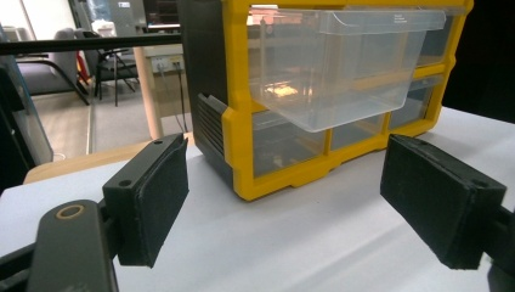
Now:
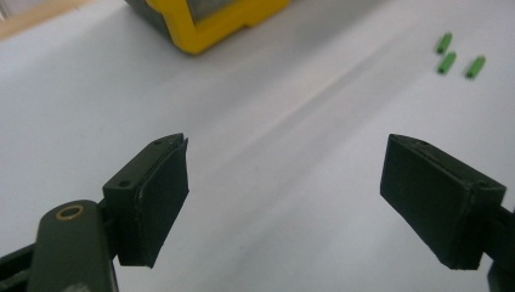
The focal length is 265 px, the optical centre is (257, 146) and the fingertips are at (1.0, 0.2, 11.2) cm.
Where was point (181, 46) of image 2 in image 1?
[239, 193]
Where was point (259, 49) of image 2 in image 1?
[300, 206]
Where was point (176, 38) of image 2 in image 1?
[237, 186]
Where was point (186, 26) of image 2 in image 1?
[247, 178]
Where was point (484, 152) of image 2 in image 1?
out of view
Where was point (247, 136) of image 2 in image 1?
[281, 281]
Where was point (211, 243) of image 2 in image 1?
out of view
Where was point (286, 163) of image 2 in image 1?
out of view
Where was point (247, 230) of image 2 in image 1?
out of view
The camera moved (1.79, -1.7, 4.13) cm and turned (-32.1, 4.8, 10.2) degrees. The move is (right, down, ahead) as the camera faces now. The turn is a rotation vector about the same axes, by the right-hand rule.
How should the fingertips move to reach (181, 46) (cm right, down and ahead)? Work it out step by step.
In image 1: (239, 193)
Lens distortion: small
Corrected for the turn = (239, 193) rotated by (32.1, -4.8, -10.2) degrees = (209, 44)
Shift in x = 209 - 181 = 28 px
Pixels from centre = 209 - 257 = -48 px
Depth = (focal length * move right - pixels from centre * move ahead) / shift = (265 * 1.79 - (-48) * 4.13) / 28 = (474.35 - (-198.24)) / 28 = 672.59 / 28 = 24.0 cm
Right of the camera = (x - centre x) * depth / focal length = (181 - 257) * 24.0 / 265 = -6.9 cm
Down from the camera = (y - centre y) * depth / focal length = (46 - 146) * 24.0 / 265 = -9.1 cm
From the fingertips = (right, down, depth) - fingertips = (-6.9, -9.1, 24.0) - (1.0, 0.2, 11.2) = (-7.9, -9.3, 12.8) cm
Is that point where the fingertips would close? no
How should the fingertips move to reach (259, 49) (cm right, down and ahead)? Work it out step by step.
In image 1: (300, 206)
Lens distortion: small
Corrected for the turn = (300, 206) rotated by (32.1, -4.8, -10.2) degrees = (275, 47)
Shift in x = 275 - 259 = 16 px
Pixels from centre = 275 - 257 = 18 px
Depth = (focal length * move right - pixels from centre * move ahead) / shift = (265 * 1.79 - 18 * 4.13) / 16 = (474.35 - 74.34) / 16 = 400.01 / 16 = 25.0 cm
Right of the camera = (x - centre x) * depth / focal length = (259 - 257) * 25.0 / 265 = 0.2 cm
Down from the camera = (y - centre y) * depth / focal length = (49 - 146) * 25.0 / 265 = -9.2 cm
From the fingertips = (right, down, depth) - fingertips = (0.2, -9.2, 25.0) - (1.0, 0.2, 11.2) = (-0.8, -9.4, 13.8) cm
Is that point where the fingertips would close? no
